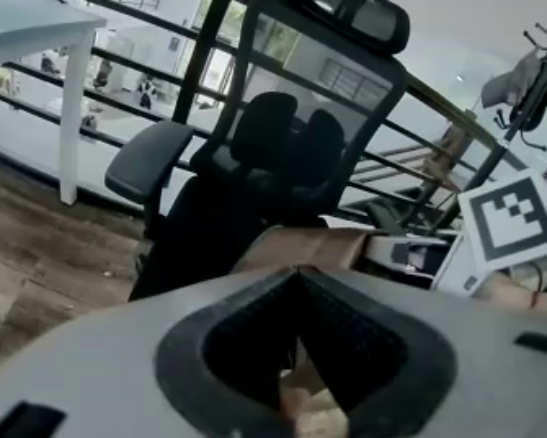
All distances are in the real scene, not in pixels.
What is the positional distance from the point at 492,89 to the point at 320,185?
668 millimetres

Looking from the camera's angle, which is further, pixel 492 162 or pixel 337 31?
pixel 492 162

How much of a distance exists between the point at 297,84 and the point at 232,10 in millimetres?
384

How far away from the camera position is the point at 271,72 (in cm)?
55.9

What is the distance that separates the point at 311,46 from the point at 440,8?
4220 mm

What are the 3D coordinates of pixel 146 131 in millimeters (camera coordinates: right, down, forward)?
(-232, -145, 398)

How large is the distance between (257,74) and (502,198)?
59.1 centimetres

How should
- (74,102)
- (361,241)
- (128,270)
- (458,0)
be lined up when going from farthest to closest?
1. (458,0)
2. (128,270)
3. (74,102)
4. (361,241)

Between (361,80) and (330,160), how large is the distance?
253 mm

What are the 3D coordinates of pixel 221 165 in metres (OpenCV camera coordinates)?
(-0.150, -0.146, 0.686)

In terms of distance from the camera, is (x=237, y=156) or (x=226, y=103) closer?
(x=226, y=103)

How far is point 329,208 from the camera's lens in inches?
31.17

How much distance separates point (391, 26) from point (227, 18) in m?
0.533

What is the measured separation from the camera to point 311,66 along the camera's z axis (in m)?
0.559

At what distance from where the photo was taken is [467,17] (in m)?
2.232

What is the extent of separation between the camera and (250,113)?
605mm

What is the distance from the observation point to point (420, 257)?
0.658 ft

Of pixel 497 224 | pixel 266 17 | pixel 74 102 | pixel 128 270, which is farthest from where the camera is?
pixel 128 270

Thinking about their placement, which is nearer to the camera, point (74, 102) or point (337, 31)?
point (337, 31)

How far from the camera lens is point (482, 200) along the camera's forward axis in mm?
153

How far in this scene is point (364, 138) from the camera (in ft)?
2.223

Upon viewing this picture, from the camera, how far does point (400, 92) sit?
2.010 ft

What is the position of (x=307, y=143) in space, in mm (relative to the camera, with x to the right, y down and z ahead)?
(97, -211, 665)
